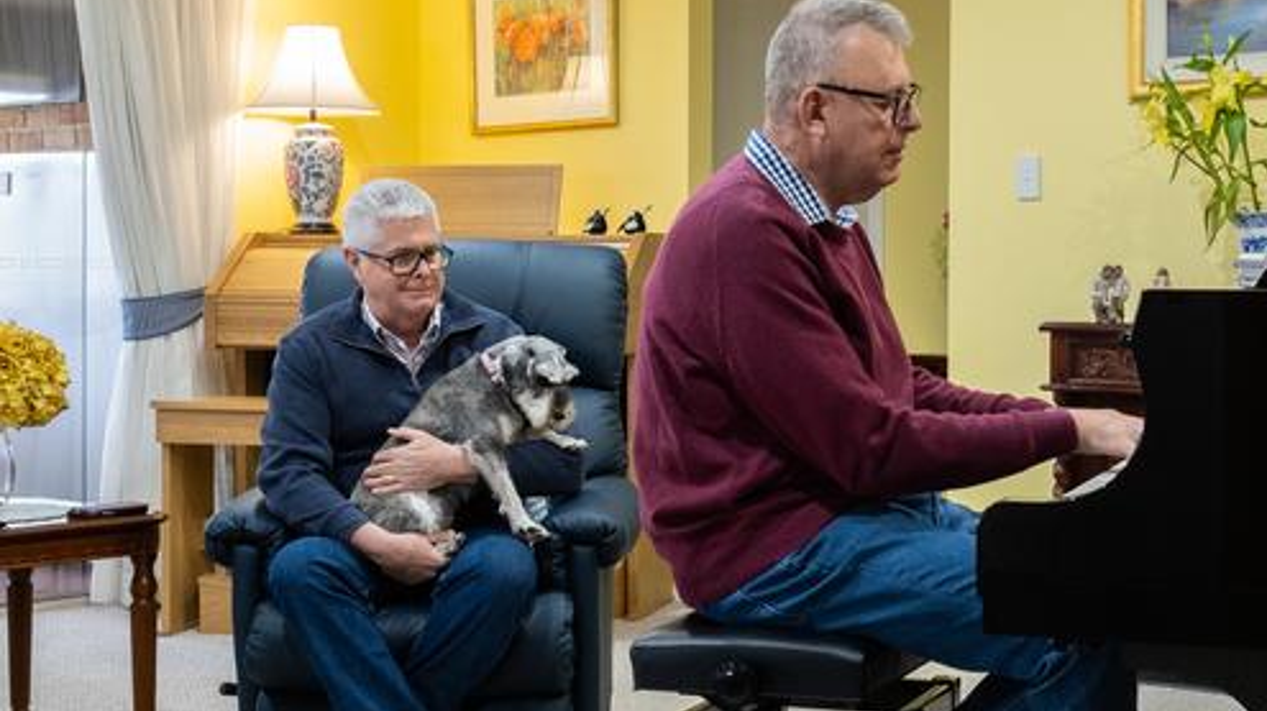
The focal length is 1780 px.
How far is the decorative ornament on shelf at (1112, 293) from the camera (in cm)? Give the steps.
Edges: (1113, 264), (1107, 323)
Real span ≈ 14.2 cm
Apparent span = √((1113 − 1107)² + (323 − 264)²) = 59 px
Depth = focal length × real span / apparent span = 1780 × 14.2 / 59 = 428.4 cm
